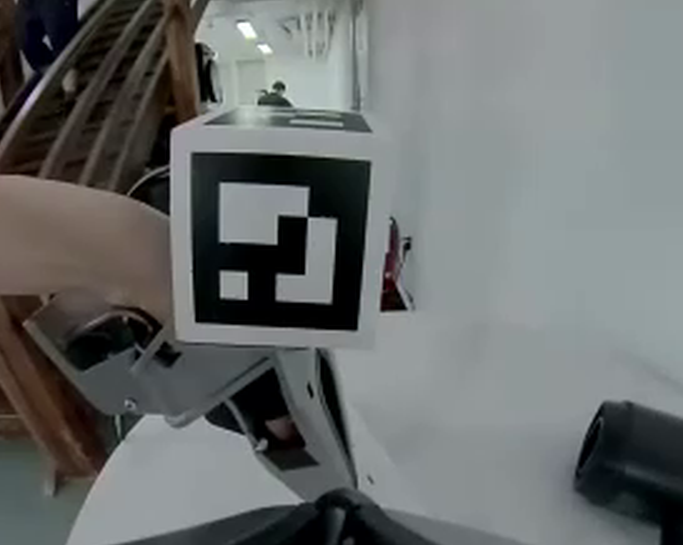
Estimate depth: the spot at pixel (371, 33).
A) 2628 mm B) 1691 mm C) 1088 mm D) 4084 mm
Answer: A
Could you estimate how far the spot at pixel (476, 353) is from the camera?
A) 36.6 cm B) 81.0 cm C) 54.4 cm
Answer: A
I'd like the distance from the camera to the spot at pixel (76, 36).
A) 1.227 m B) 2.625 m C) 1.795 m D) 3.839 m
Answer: A
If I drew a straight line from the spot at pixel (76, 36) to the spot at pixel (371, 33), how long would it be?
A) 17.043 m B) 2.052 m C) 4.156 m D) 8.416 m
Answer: B
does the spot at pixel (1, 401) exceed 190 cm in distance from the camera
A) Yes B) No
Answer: B
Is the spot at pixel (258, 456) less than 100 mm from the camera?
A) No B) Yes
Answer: A
